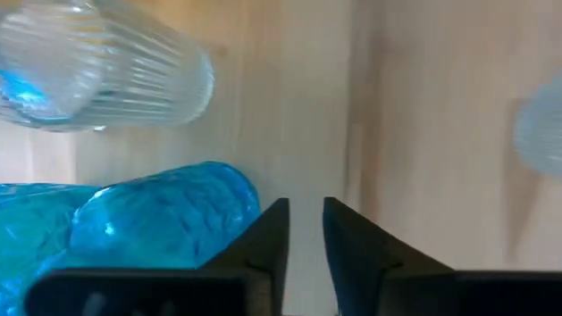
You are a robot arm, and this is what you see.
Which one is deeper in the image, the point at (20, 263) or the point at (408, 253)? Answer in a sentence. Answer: The point at (20, 263) is further.
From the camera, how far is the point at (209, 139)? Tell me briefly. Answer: Roughly 0.193 m from the viewpoint.
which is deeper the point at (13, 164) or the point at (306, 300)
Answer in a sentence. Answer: It's the point at (13, 164).
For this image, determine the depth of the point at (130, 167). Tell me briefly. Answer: Maybe 0.207 m.
